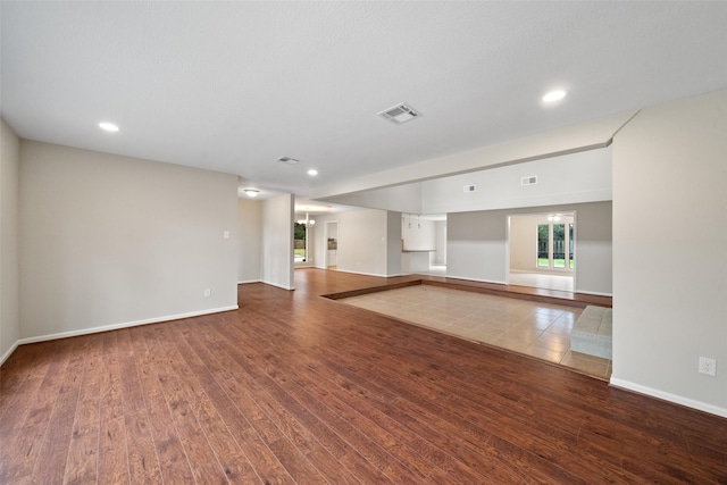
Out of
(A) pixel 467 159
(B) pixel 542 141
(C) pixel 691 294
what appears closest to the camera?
(C) pixel 691 294

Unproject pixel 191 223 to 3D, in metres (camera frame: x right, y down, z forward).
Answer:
(-2.87, -0.32, 4.40)

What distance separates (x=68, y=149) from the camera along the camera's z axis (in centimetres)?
345

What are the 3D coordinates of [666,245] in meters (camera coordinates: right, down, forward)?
(2.53, 0.03, 2.21)

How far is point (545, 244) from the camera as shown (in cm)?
1047

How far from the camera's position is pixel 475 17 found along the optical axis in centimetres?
140

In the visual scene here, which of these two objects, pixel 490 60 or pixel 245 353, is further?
pixel 245 353

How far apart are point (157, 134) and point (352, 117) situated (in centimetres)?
231

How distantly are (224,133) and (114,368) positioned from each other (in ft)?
8.80

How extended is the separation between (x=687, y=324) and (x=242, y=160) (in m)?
5.17

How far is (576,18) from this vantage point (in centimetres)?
141

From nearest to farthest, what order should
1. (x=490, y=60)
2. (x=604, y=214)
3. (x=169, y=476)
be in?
1. (x=169, y=476)
2. (x=490, y=60)
3. (x=604, y=214)

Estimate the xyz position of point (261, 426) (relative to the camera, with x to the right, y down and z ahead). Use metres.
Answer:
(-0.71, 1.28, 1.84)

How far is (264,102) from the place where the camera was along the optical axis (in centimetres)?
231

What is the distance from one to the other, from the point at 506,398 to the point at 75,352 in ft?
14.9

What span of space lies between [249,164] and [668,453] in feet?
16.9

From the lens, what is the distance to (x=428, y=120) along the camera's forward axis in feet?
8.61

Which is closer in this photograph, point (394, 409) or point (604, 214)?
point (394, 409)

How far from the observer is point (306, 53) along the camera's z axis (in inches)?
66.2

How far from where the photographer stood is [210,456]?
1584 mm

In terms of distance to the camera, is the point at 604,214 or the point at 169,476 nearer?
the point at 169,476

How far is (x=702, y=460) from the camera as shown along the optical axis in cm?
158

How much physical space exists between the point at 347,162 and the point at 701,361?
4.16m
